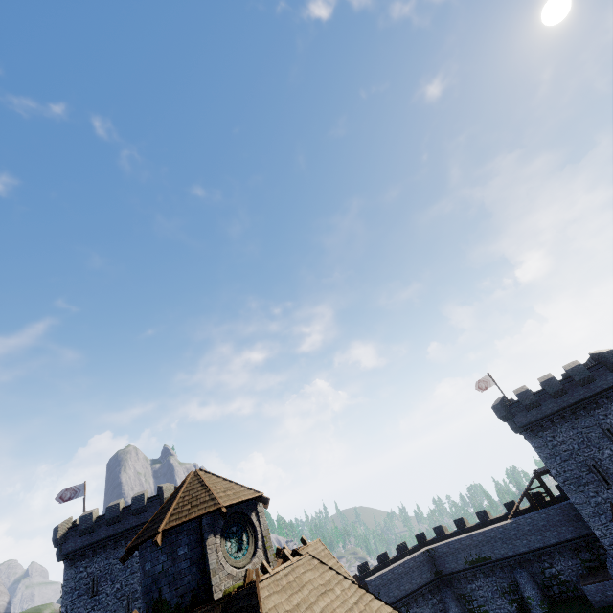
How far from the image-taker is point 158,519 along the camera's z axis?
1334 cm

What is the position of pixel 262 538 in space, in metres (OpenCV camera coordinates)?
(-2.00, 10.66, 14.06)

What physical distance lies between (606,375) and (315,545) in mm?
30254

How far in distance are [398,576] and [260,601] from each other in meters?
34.4

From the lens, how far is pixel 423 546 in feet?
131

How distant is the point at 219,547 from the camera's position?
12.5m

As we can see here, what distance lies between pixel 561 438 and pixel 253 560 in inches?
1233

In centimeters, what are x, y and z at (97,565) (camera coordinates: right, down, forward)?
(-2104, 2605, 3081)

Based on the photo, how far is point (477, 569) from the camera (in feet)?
109

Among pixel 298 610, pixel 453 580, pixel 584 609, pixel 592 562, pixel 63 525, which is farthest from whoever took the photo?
pixel 453 580

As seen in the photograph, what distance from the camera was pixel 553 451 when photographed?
2950 cm

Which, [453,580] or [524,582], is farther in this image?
[453,580]

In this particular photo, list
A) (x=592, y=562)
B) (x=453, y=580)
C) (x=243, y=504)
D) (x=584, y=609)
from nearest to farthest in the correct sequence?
(x=243, y=504) → (x=584, y=609) → (x=592, y=562) → (x=453, y=580)

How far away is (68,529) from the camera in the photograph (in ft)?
105

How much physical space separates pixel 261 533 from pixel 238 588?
3.03 meters

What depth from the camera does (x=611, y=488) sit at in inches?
1049

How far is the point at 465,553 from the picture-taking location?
34.0 metres

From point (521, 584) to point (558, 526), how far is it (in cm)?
695

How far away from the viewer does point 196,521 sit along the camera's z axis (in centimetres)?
1263

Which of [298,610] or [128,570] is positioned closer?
[298,610]

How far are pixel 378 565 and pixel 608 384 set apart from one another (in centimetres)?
3292

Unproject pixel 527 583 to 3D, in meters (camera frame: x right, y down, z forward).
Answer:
(21.73, 27.30, 30.17)

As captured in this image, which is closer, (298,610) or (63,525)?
(298,610)
